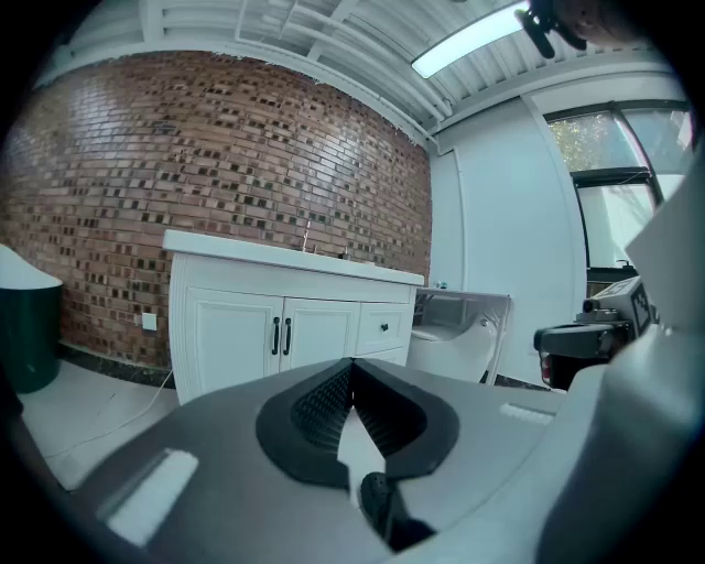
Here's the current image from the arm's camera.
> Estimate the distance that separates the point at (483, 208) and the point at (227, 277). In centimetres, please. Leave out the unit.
190.4
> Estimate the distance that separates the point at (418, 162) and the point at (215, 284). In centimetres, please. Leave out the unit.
217.7
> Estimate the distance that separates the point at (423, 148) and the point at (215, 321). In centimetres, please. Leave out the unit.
259.0
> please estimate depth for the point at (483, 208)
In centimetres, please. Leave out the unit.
126.0
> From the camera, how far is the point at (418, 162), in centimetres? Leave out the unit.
162.8
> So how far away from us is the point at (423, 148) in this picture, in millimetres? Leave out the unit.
1712
